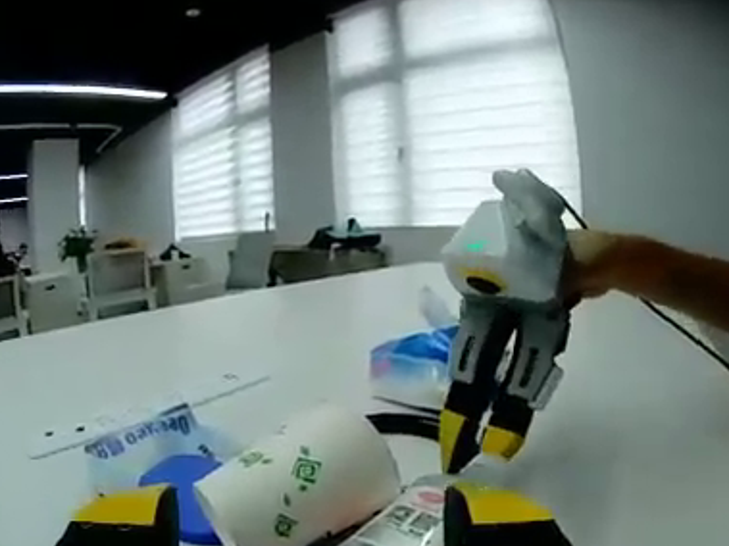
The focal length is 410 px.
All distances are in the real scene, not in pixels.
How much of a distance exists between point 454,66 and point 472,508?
8.822 feet

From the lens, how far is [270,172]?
330.3cm

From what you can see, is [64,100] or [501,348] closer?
[501,348]

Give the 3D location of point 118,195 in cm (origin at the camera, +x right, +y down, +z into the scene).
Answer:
(-336.5, -114.1, 483.7)

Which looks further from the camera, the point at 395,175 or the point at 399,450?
the point at 395,175

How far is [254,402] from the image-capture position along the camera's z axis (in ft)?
1.323

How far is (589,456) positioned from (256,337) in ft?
1.774

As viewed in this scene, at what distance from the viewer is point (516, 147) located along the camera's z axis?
2186 millimetres

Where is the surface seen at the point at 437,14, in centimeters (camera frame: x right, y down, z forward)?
(53.8, -175.1, 233.1)

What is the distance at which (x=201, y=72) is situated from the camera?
3643mm

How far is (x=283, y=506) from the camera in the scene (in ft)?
0.499

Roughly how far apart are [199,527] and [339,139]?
2.903 metres

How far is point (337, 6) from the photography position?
8.896 ft

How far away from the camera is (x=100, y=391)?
0.406 metres

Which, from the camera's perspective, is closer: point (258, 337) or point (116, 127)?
point (258, 337)

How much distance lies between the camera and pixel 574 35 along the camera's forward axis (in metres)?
1.856

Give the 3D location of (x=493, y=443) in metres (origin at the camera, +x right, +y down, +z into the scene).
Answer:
(0.092, 0.116, 0.256)

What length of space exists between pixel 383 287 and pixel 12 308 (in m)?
2.292

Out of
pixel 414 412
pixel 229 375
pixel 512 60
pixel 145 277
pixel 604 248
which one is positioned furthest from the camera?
pixel 145 277

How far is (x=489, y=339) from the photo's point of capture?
0.979 feet

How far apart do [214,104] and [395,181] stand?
7.399 ft

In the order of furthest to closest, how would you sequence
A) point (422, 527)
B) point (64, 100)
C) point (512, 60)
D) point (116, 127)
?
point (116, 127), point (64, 100), point (512, 60), point (422, 527)

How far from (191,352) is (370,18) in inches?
113.61
